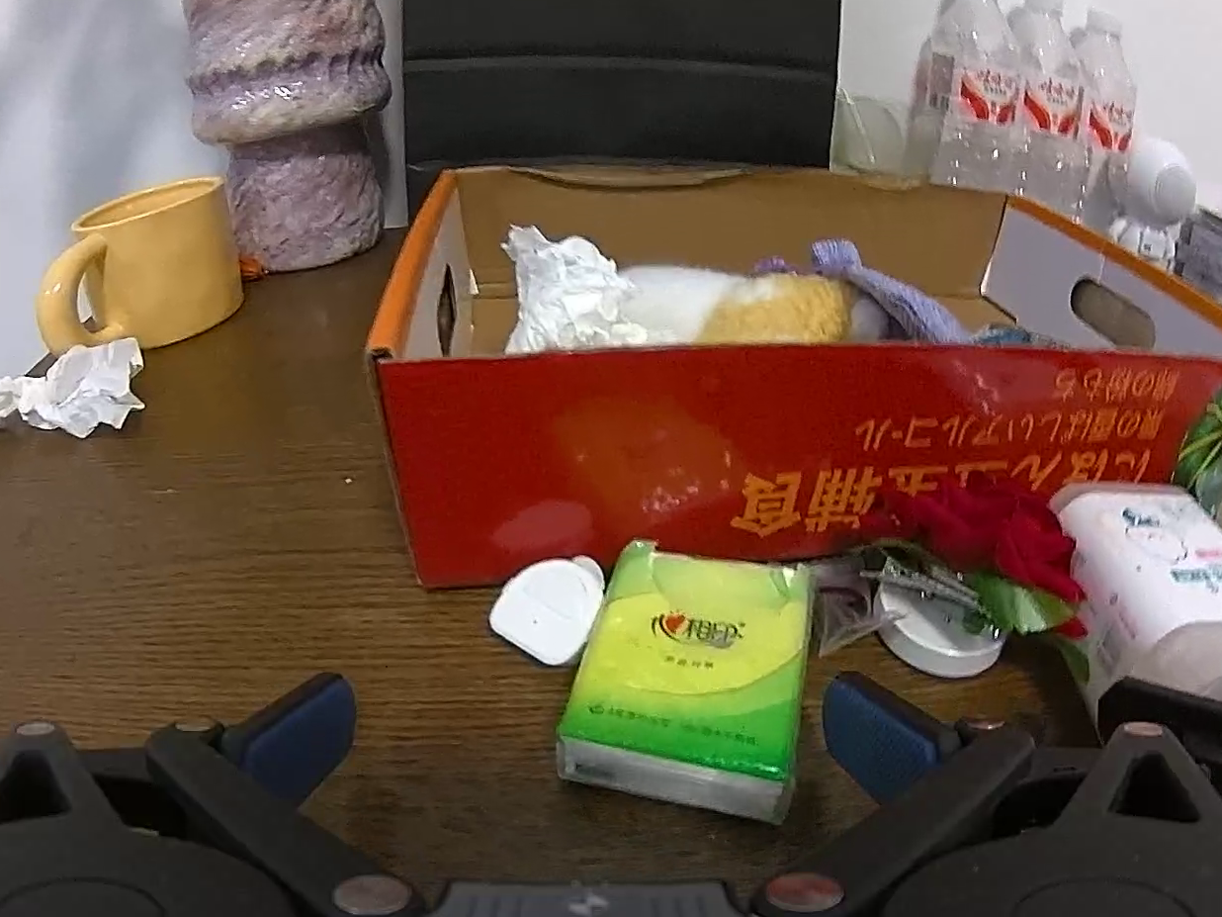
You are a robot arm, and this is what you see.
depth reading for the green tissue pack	15.3 cm.
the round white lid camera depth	17.2 cm.
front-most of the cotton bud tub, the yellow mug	The cotton bud tub.
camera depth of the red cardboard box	17.8 cm.
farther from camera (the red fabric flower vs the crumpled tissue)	The crumpled tissue.
